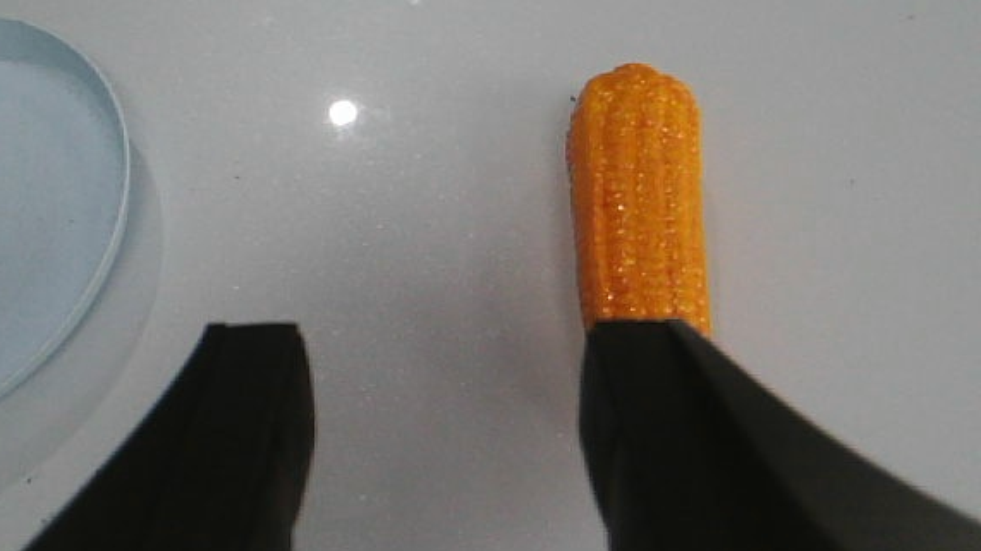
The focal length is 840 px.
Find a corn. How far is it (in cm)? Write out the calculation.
Location: (634, 167)
Edges: (572, 204), (700, 197)
Apparent size = sqrt((700 - 572)**2 + (204 - 197)**2) = 128 px
Real size ~ 4.3 cm
Depth = focal length * real size / apparent size = 840 * 4.3 / 128 = 28.2 cm
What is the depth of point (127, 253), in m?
0.335
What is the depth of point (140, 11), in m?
0.391
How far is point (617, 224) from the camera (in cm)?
28.2
